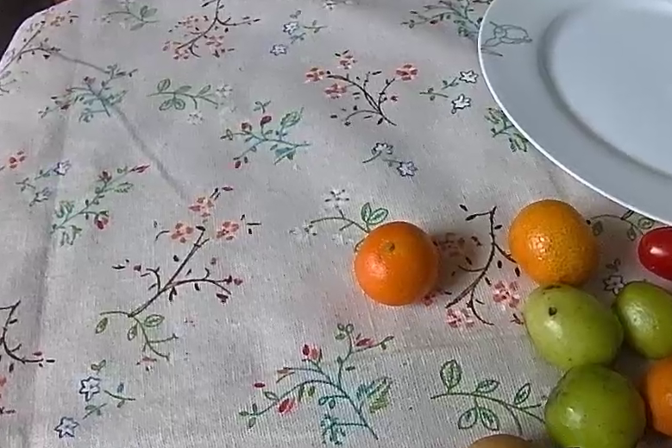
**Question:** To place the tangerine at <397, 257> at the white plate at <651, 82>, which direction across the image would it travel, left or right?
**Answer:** Right.

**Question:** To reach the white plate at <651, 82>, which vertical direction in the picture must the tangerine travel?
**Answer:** Up.

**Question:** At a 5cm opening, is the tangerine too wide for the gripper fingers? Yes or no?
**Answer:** No.

